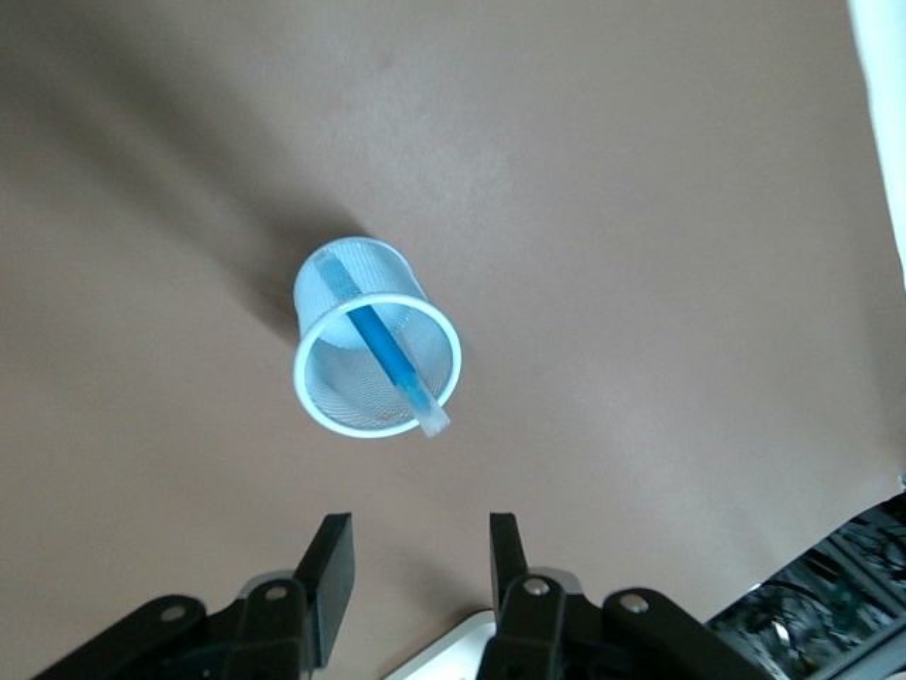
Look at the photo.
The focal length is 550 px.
Operator: How far to the side of the end effector does the blue marker at 380,339 lie? [centimetres] Answer in JSON. Positive means right.
Robot: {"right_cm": -3.0}
